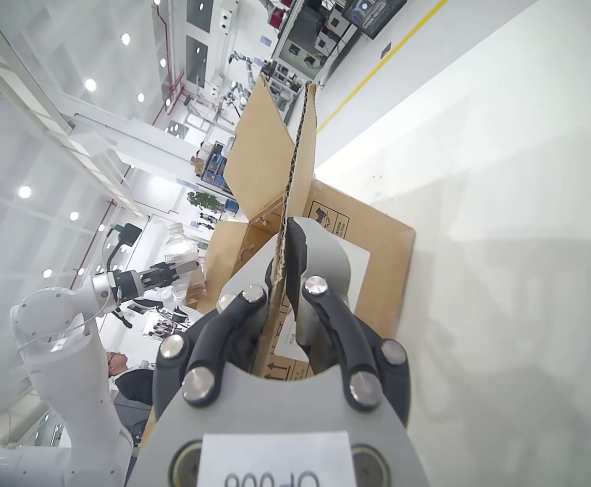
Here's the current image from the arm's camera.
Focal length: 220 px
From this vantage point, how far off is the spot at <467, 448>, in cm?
15.2 centimeters

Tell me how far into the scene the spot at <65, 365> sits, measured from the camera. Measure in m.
0.319 meters

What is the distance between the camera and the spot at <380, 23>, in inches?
79.0 inches

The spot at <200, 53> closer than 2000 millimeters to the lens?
No

